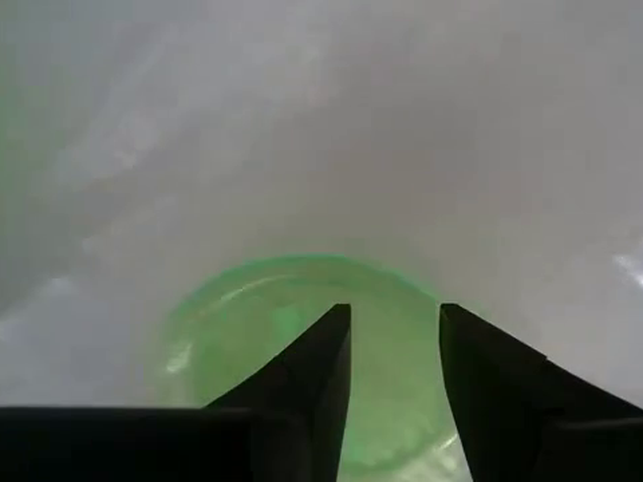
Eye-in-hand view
Q1. Estimate how far point (594, 32) lies from point (541, 300) in the physical scene. Answer in m.
A1. 0.113 meters.

Q2. Roughly how far is point (31, 372) from point (292, 378) in the actual scene (m)?
A2. 0.222 meters.

Q3. between point (292, 378) and point (31, 372) which is further from camera
A3. Point (31, 372).

Q4. How far away from the viewer does point (399, 435) sit (m)?
A4. 0.234 meters.

Q5. What's the depth of point (541, 300) in this frame (m)?
A5. 0.195 meters.

Q6. Is it point (584, 263) or point (594, 32) that's farther from the camera?
A6. Point (584, 263).

Q7. Report the depth value at point (198, 110). Answer in m.
A7. 0.169 meters.

